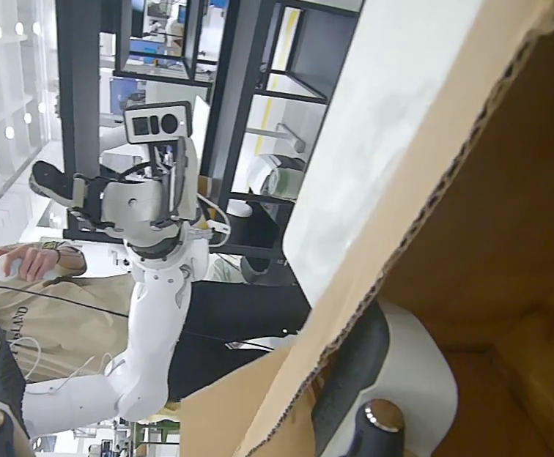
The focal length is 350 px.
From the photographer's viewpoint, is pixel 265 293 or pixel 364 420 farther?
pixel 265 293

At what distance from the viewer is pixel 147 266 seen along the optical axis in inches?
16.30

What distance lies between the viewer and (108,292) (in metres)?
0.89

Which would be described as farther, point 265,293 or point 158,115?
point 265,293

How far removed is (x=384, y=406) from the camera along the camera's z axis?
7.4 centimetres

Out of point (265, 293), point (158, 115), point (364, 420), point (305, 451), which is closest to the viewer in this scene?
point (364, 420)

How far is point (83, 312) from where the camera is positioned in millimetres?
837

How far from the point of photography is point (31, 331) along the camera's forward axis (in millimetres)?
773

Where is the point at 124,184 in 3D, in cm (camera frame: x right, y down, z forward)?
(-14.3, -4.0, 32.2)

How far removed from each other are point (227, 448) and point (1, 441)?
0.20 metres

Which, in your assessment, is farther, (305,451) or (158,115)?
(158,115)

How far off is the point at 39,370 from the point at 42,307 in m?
0.17

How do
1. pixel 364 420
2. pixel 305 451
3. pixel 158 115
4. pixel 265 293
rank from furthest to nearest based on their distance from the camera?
pixel 265 293, pixel 158 115, pixel 305 451, pixel 364 420

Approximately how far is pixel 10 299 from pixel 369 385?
1041 mm

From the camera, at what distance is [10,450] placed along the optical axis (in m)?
0.06

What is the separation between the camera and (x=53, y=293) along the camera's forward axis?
84.4 centimetres

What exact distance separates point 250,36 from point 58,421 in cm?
74.4

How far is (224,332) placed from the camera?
854mm

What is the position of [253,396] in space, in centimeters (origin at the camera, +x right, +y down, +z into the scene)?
(-1.5, 12.0, 23.8)

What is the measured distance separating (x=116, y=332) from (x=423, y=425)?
0.91 meters

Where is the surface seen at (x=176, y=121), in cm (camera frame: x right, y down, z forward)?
(-10.0, -10.5, 35.8)

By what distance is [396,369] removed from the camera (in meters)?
0.08

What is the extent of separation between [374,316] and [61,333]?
933mm
